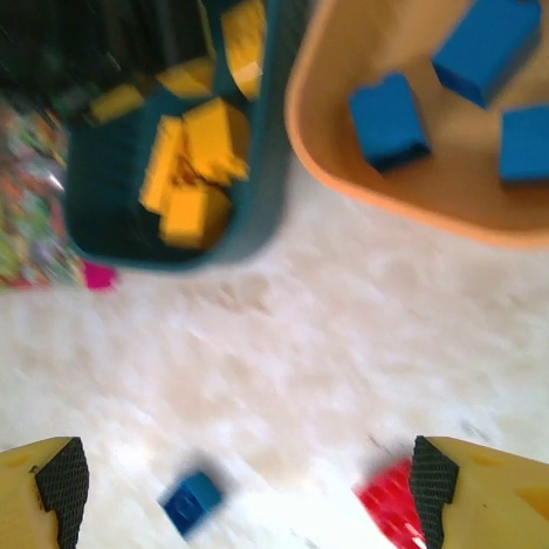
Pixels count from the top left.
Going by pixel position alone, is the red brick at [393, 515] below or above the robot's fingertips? below
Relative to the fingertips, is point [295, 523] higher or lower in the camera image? lower
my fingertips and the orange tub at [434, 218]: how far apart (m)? 0.147
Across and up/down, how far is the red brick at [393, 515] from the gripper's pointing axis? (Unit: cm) right by 7.8 and down by 14.5
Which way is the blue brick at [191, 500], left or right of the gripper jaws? left
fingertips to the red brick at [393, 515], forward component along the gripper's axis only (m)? 0.098
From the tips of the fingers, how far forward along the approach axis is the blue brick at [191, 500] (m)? 0.150
